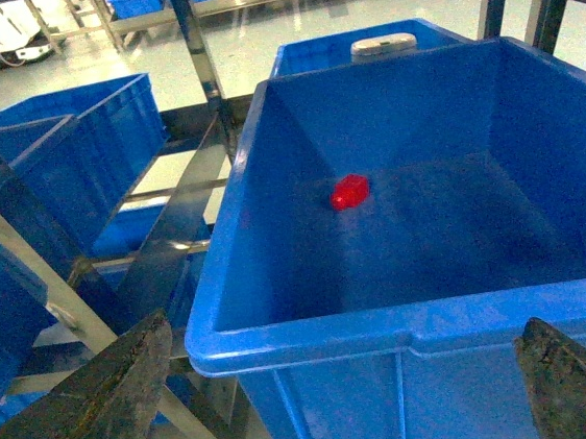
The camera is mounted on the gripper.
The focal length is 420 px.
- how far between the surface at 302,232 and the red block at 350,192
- about 9.3 cm
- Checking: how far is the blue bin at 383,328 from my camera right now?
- about 19.6 cm
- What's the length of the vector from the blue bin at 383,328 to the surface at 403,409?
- about 7.9 cm
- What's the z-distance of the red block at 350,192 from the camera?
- about 60.1 cm
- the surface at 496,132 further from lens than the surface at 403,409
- yes
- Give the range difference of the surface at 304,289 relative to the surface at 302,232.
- about -8.3 cm
